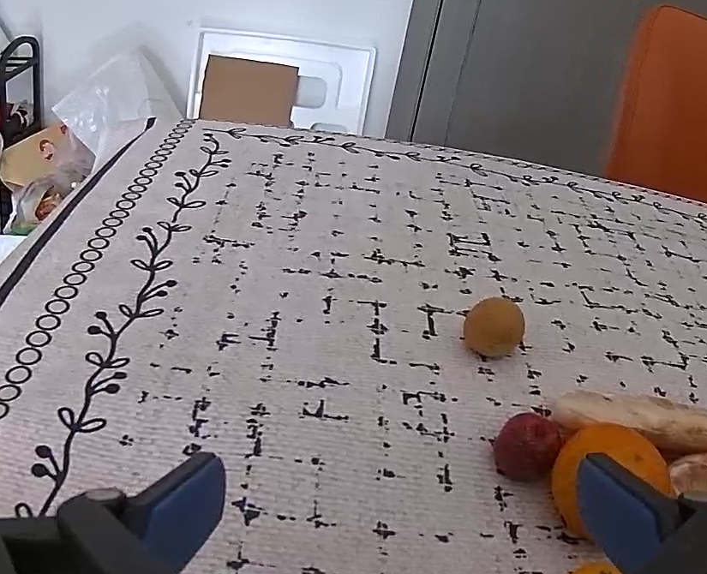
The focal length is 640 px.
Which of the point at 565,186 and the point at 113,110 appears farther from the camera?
the point at 113,110

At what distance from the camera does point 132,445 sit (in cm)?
20.4

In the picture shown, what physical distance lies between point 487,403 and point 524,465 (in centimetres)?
3.8

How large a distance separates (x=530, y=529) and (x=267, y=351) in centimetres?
12.3

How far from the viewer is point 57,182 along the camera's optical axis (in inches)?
58.83

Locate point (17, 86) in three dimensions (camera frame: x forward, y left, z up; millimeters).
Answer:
(1553, 950, 563)

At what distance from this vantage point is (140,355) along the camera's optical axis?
0.240 metres

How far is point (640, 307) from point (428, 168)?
18.3 centimetres

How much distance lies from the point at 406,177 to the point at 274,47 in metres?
1.287

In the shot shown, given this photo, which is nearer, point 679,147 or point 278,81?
point 679,147

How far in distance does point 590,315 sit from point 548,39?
1457 millimetres

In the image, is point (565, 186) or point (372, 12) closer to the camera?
point (565, 186)

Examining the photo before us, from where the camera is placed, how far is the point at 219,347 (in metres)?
0.254

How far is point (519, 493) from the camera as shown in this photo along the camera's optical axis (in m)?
0.215

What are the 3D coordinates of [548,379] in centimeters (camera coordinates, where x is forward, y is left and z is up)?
(26.3, -8.3, -3.9)

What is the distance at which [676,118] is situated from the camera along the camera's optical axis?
26.72 inches

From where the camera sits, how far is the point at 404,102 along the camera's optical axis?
165.1 centimetres

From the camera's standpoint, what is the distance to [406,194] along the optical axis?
401mm

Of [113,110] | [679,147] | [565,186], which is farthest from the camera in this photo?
[113,110]

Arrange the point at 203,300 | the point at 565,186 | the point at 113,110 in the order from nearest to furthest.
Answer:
the point at 203,300 → the point at 565,186 → the point at 113,110

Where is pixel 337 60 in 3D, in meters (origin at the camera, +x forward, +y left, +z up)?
(1.583, 0.049, 0.587)

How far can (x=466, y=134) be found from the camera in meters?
1.693

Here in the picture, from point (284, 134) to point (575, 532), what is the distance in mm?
351
